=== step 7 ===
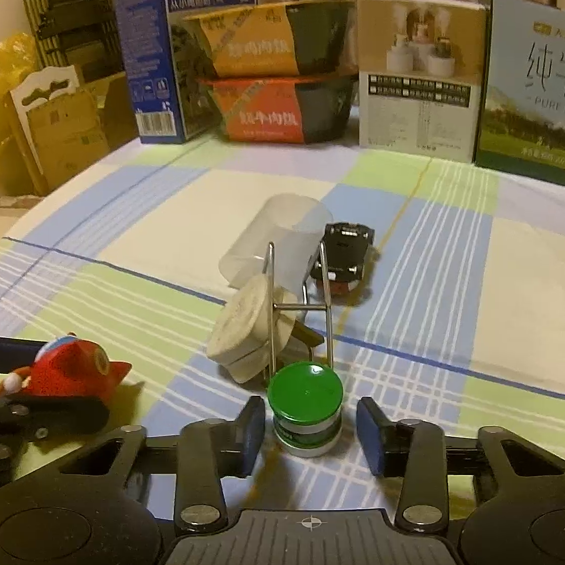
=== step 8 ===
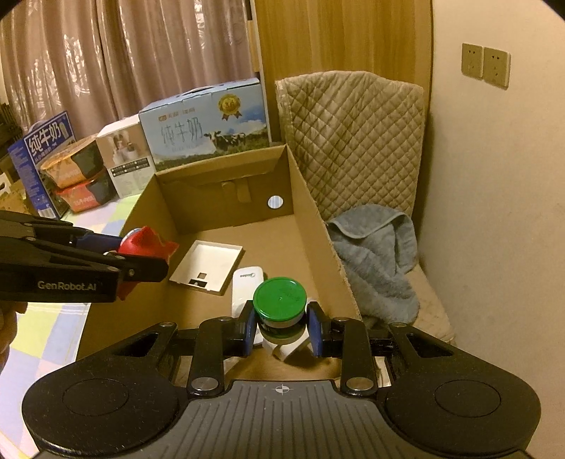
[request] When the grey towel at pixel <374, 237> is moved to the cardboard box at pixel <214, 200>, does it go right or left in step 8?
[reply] Left
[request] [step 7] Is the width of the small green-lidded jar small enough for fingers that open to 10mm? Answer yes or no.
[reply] No
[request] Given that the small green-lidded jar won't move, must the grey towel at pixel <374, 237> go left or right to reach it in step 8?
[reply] Left
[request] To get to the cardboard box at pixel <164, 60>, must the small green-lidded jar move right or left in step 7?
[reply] Left
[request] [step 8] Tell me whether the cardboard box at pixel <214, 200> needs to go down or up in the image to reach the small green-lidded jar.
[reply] Down
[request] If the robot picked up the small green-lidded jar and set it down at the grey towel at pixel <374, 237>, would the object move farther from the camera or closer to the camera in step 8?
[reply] Farther
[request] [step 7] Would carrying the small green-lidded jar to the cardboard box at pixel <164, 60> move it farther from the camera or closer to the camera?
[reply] Farther
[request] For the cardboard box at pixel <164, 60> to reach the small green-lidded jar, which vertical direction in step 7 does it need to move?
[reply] Down
